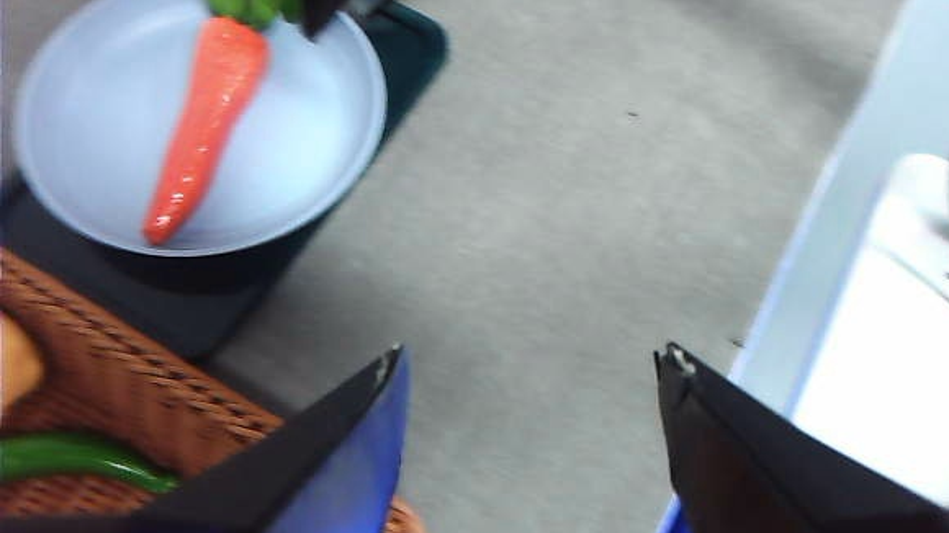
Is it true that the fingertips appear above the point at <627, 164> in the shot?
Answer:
No
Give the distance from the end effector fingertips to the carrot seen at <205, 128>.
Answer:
Approx. 35.9 centimeters
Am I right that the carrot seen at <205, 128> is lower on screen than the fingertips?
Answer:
No
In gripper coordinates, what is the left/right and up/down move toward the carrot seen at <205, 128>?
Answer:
18.9 centimeters to the left; 2.8 centimeters down
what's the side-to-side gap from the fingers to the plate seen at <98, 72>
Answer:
27.0 centimeters to the left
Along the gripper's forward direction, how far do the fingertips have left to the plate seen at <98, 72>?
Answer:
Approx. 34.9 centimeters
